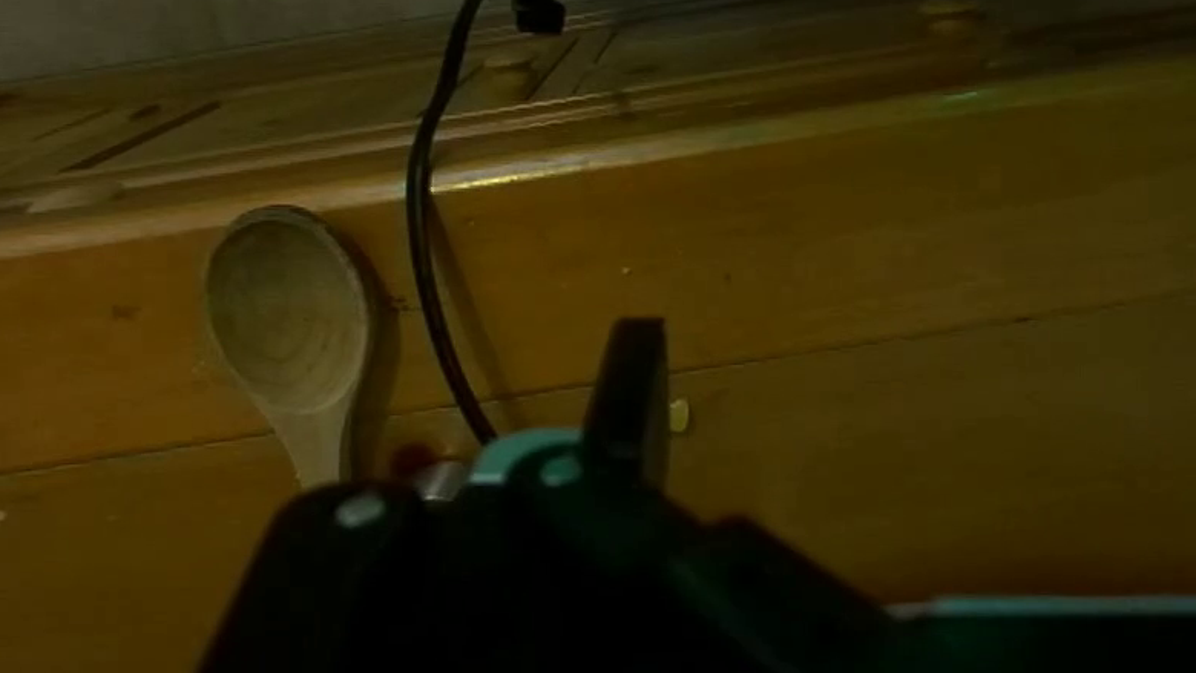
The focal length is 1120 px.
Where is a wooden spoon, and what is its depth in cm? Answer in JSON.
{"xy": [289, 316], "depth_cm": 39.0}
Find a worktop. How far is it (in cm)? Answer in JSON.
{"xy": [1000, 224], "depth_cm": 39.5}
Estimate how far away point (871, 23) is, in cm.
51.7
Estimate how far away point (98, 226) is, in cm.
38.7
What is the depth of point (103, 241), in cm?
38.5
